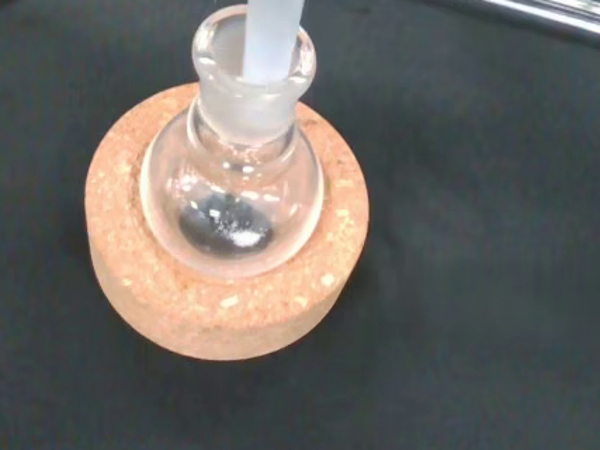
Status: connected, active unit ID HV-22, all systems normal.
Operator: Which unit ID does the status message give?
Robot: The active unit ID is HV-22.
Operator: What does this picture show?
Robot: It shows a clear glass flask resting in a round cork stand on a dark surface, with a pale translucent piece going into its opening.
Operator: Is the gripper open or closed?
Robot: Can't tell from this view.
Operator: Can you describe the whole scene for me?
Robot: A clear round-bottomed glass flask sits in a cork ring on a dark surface. A whitish, translucent strip or tube reaches into the neck of the flask from above. Part of a shiny, rod-like object shows in the top right corner.
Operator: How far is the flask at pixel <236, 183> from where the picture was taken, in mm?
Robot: 216
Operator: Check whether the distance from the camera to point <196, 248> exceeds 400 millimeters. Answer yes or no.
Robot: No
